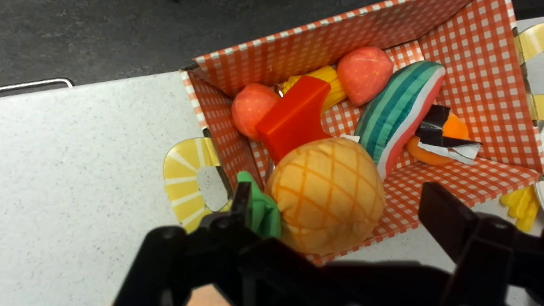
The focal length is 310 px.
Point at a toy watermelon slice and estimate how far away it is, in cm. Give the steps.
Position in the image: (399, 112)
Endpoints: (374, 98), (418, 126)
Size in pixels = sqrt((418 - 374)^2 + (126 - 98)^2) = 52 px
True size: about 4.8 cm
Distance from the camera = focal length * true size / size in pixels = 310 * 4.8 / 52 = 28.6 cm
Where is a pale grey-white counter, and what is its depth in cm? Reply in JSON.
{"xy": [93, 169], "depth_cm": 31.6}
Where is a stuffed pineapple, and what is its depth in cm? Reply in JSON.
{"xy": [329, 193], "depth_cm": 21.2}
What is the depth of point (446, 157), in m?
0.285
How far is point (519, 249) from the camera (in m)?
0.108
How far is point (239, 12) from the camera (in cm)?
115.9
